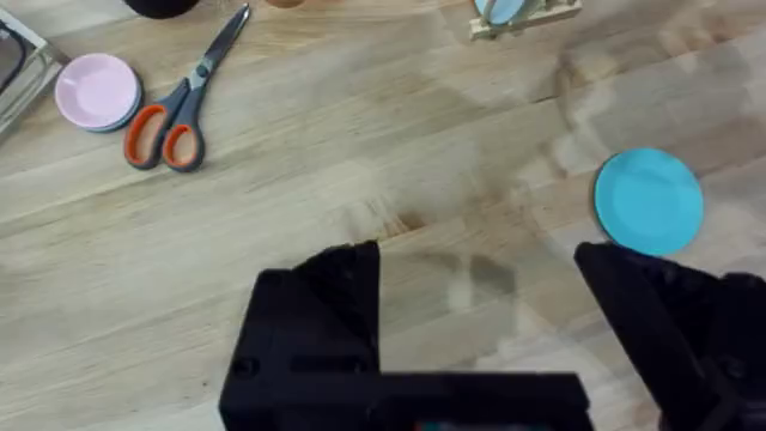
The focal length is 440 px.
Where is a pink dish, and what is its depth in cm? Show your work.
Location: (97, 84)
Edge pixels: (55, 91), (139, 91)
Size in the image = 139 - 55 = 84 px
True size ~ 8.3 cm
Distance = focal length * true size / size in the image = 440 * 8.3 / 84 = 43.5 cm
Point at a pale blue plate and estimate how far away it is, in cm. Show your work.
Location: (648, 192)
Edge pixels: (595, 202), (703, 202)
Size in the image = 703 - 595 = 108 px
True size ~ 11.4 cm
Distance = focal length * true size / size in the image = 440 * 11.4 / 108 = 46.4 cm
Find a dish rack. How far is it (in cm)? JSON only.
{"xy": [41, 65], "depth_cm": 44.5}
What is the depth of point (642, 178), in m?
0.46
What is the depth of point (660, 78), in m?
0.49
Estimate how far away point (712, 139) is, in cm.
47.8
